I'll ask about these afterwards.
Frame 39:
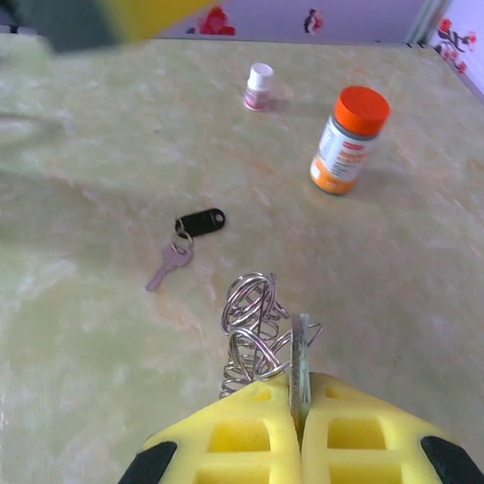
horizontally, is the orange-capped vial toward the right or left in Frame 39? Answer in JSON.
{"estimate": "right"}
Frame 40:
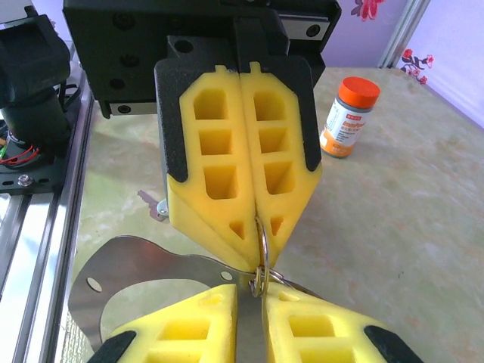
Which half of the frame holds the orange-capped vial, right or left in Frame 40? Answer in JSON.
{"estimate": "right"}
